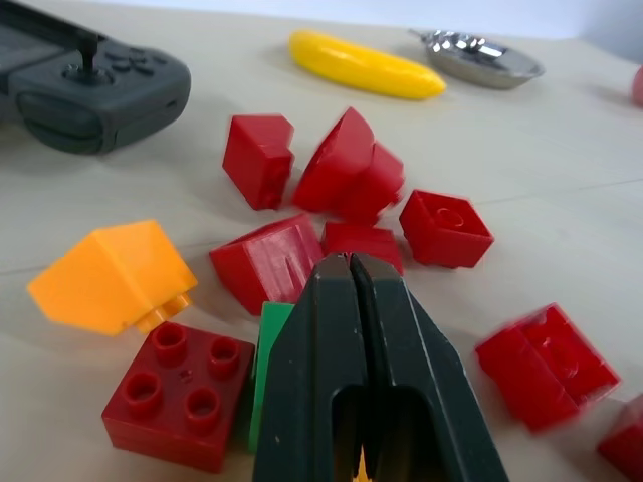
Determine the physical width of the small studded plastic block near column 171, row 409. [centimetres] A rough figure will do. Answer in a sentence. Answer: From the image, the width of the small studded plastic block near column 171, row 409 is estimated at 3cm.
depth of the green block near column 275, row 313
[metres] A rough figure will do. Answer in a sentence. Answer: From the viewpoint of this photo, the green block near column 275, row 313 is 0.11m away.
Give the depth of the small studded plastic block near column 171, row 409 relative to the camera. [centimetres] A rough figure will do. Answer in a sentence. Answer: The small studded plastic block near column 171, row 409 has a depth from the camera of 10cm.
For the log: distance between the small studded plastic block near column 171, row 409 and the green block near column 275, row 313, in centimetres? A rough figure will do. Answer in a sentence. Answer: The distance separating the small studded plastic block near column 171, row 409 and the green block near column 275, row 313 is roughly 4cm.
